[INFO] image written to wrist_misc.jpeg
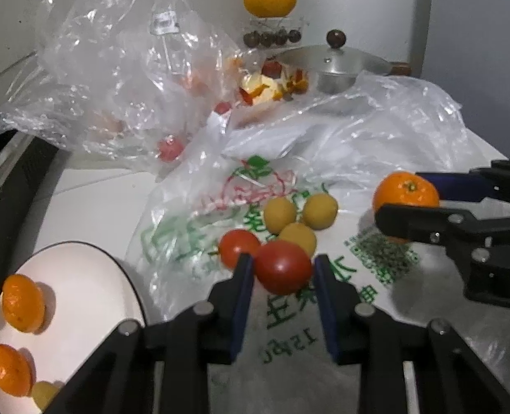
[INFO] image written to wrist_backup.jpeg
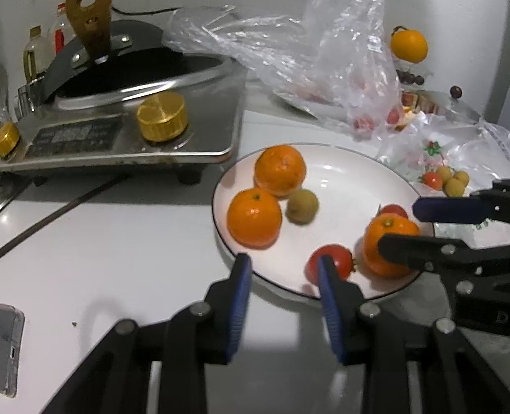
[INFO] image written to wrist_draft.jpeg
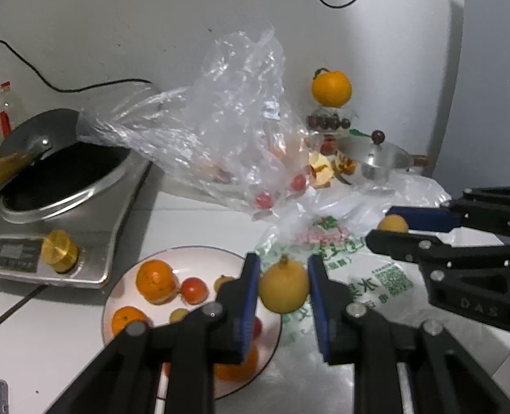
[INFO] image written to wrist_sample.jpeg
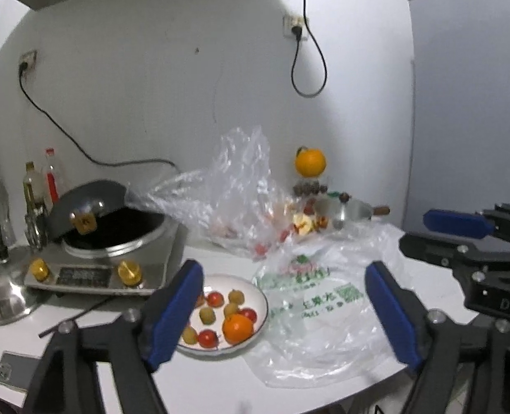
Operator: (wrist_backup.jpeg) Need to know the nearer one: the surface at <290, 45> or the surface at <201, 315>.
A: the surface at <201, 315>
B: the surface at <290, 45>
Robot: A
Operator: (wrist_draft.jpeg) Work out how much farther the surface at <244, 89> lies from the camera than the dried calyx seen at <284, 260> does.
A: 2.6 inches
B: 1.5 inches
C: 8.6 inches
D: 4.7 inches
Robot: C
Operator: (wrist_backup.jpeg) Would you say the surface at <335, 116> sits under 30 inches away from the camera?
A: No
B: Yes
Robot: B
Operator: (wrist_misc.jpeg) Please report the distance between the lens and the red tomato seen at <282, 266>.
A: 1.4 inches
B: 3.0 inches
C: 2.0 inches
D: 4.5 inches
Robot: D
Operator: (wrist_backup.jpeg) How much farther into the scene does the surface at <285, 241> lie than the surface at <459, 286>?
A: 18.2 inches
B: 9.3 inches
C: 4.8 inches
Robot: C
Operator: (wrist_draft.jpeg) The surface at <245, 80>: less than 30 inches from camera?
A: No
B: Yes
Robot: B
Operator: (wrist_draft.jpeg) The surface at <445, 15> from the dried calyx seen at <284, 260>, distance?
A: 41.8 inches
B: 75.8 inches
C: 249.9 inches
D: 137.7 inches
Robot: A
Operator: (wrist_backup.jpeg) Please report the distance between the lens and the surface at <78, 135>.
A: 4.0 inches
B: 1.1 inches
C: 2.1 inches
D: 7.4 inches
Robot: D
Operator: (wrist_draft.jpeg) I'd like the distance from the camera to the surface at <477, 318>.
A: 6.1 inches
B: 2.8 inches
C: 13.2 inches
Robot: B
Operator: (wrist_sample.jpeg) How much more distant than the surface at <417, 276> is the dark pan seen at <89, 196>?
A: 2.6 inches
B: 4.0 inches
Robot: A
